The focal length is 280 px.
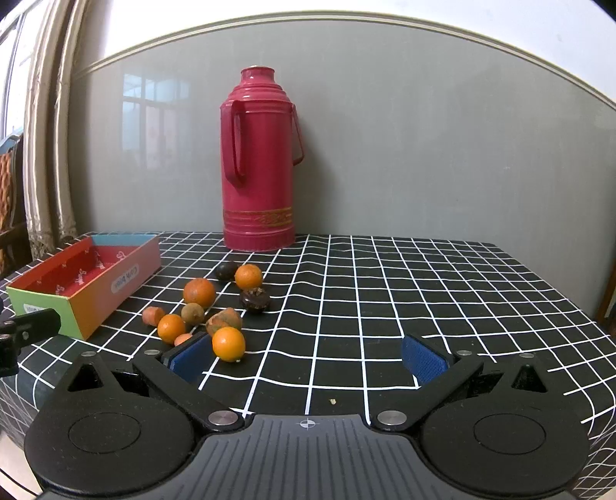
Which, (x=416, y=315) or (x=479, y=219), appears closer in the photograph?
(x=416, y=315)

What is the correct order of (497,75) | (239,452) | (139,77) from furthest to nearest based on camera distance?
(139,77) → (497,75) → (239,452)

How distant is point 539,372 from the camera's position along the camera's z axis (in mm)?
60

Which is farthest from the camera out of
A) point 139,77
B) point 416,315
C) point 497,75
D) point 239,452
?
point 139,77

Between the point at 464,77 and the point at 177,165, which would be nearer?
the point at 464,77

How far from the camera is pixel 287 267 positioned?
46.8cm

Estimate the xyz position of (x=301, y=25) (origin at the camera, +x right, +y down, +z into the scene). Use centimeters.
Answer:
(-1.0, -55.6, 49.5)

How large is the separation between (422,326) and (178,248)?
0.478 meters

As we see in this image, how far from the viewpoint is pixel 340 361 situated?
0.844ft

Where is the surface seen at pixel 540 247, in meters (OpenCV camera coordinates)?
(0.654, -0.049, 0.605)

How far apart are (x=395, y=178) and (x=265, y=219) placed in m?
0.307

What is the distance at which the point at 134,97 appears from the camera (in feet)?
1.916

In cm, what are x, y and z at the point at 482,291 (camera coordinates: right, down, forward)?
(27.1, 4.1, 38.2)

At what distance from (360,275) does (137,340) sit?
325 millimetres

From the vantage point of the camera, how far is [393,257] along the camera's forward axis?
513 millimetres

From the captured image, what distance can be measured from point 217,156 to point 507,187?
716 millimetres

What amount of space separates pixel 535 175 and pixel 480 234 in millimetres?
239

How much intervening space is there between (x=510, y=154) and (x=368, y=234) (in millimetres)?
430

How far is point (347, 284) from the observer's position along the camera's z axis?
0.412m

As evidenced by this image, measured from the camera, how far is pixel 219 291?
1.275 ft

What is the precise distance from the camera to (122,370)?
73 millimetres

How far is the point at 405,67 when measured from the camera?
0.509m

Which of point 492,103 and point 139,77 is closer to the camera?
point 492,103
